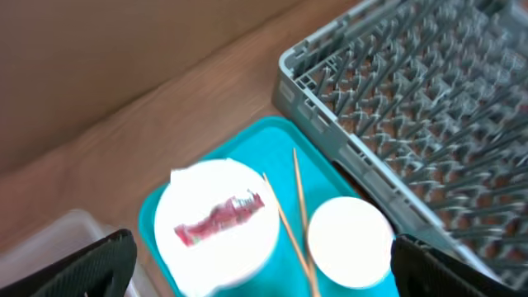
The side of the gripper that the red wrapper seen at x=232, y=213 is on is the left.
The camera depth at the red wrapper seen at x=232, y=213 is 40 centimetres.
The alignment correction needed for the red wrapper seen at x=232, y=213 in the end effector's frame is 5 centimetres left and 19 centimetres down.
